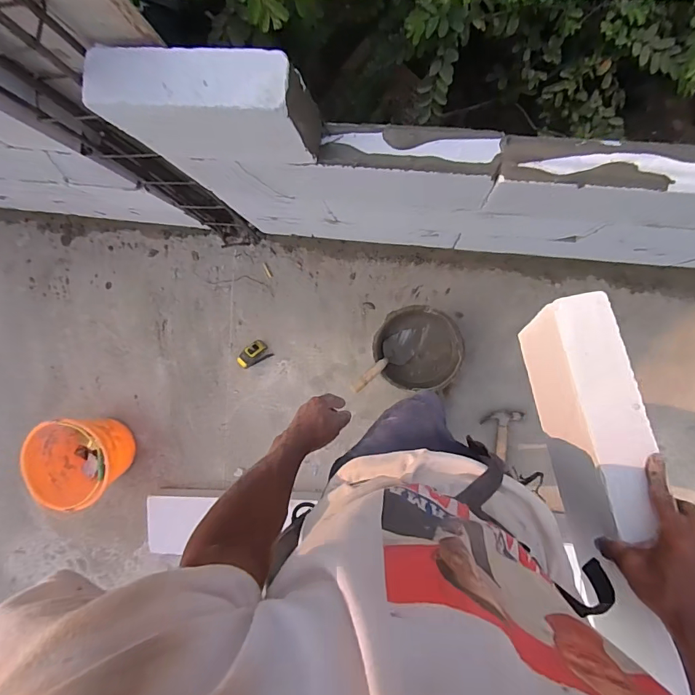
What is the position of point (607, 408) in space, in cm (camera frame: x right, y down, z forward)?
(33.5, 7.8, 55.3)

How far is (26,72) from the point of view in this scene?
64.1 cm

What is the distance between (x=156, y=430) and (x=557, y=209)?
4.417ft

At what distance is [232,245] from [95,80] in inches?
32.14

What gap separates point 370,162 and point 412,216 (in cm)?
38.2

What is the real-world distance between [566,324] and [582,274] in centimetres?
76.8

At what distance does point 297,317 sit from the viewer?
138.2cm

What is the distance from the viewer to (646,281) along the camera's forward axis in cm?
122.7

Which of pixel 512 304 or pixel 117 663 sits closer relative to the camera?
pixel 117 663

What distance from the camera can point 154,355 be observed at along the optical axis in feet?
4.69

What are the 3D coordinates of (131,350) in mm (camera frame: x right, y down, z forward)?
(-712, 11, 1423)

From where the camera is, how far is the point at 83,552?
1.49 meters

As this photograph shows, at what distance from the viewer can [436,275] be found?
4.309 ft

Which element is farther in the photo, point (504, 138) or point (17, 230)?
point (17, 230)

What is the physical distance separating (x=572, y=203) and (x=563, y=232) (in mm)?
77

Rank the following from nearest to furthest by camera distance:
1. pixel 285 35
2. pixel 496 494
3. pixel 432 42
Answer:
pixel 496 494 → pixel 285 35 → pixel 432 42

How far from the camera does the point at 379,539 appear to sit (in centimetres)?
26.9

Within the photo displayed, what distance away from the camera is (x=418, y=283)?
4.351 ft

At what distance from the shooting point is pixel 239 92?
1.808 feet

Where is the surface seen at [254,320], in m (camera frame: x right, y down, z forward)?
(-0.301, -0.087, 1.393)

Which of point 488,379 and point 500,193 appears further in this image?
point 488,379

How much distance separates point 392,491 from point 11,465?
5.585 ft

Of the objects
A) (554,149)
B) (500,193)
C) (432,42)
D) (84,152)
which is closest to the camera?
(554,149)
